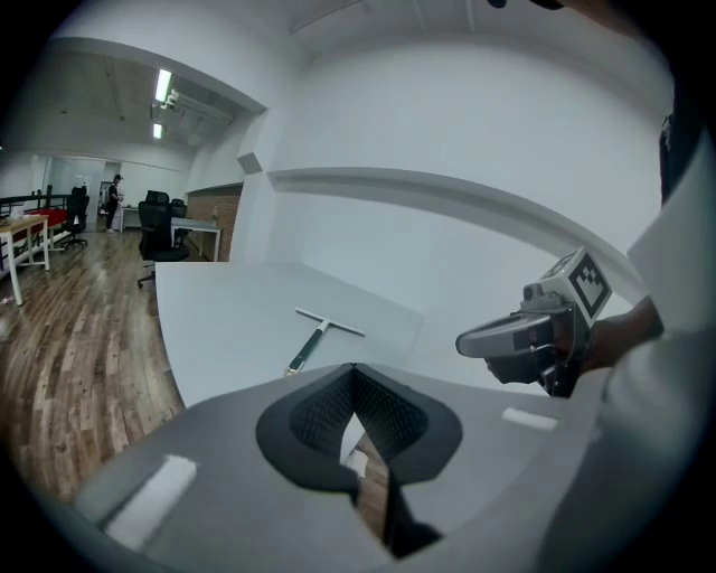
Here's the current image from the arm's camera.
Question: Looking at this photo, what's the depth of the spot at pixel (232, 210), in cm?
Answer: 206.4 cm.

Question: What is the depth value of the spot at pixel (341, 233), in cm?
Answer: 118.3 cm.

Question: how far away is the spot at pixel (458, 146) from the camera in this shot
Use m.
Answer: 0.644 m.

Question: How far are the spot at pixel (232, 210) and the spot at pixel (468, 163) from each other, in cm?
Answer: 282.1 cm.

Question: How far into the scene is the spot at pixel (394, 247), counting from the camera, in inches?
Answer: 40.0 in.

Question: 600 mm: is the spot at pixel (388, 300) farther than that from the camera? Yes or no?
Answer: Yes.

